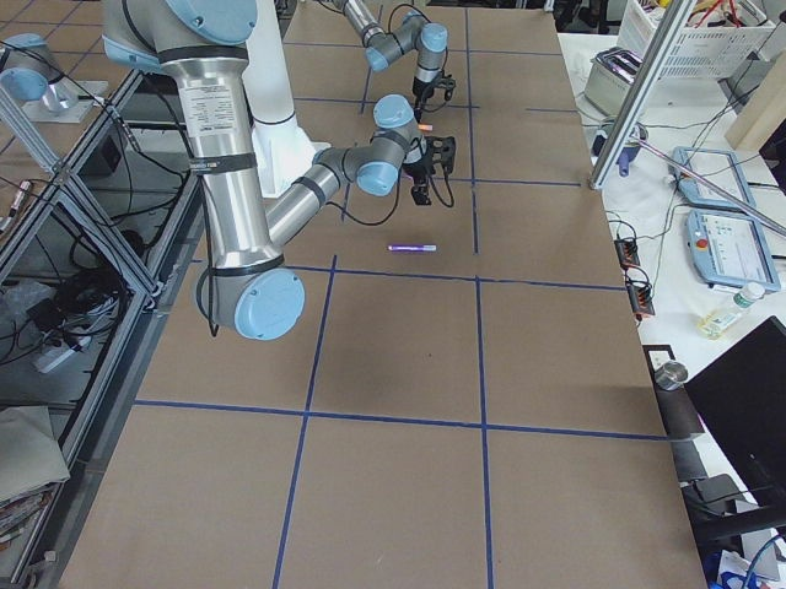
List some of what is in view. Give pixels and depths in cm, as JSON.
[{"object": "purple highlighter pen", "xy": [394, 247], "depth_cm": 129.5}, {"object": "black monitor", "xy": [742, 394], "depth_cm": 85.3}, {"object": "silver white toaster", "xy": [612, 73], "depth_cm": 174.1}, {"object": "aluminium frame post", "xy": [679, 19], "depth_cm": 101.3}, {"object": "aluminium frame rail", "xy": [87, 454], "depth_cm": 179.0}, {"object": "small metal cup", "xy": [671, 376], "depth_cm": 108.5}]
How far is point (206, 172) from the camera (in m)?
0.64
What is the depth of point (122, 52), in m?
0.64
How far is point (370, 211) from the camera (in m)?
1.39
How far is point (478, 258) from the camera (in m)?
1.28
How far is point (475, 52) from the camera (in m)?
1.94
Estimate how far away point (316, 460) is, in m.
0.96
